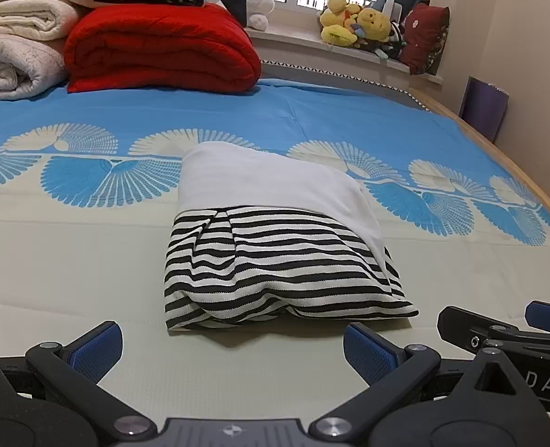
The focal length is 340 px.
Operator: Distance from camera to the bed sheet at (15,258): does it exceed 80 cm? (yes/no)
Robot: No
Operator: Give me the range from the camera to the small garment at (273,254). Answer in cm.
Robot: 33.3 cm
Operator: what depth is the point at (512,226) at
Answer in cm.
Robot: 66.6 cm
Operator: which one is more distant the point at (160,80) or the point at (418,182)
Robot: The point at (160,80)
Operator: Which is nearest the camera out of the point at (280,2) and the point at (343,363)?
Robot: The point at (343,363)
